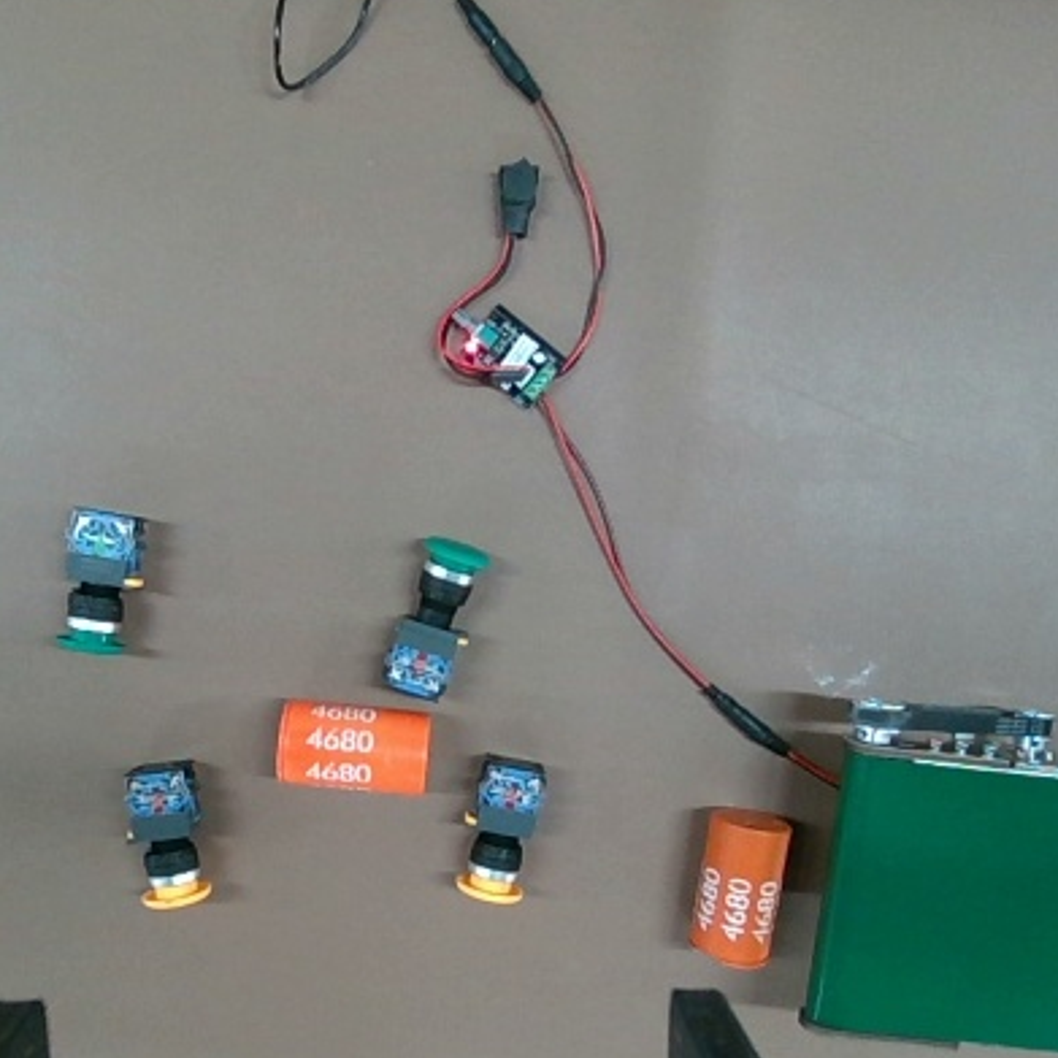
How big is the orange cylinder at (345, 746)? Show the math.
True size ≈ 8.0 cm
Endpoints: (280, 739), (428, 755)
Size in pixels = √((428 − 280)² + (755 − 739)²) = 149 px
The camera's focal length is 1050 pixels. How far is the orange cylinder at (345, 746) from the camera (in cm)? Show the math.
Depth = focal length × true size / size in pixels = 1050 × 8.0 / 149 = 56.4 cm
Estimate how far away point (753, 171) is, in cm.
56.9
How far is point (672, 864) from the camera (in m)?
0.61
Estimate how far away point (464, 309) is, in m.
0.58
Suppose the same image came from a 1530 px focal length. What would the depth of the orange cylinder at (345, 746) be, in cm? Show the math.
Depth = focal length × true size / size in pixels = 1530 × 8.0 / 149 = 82.1 cm
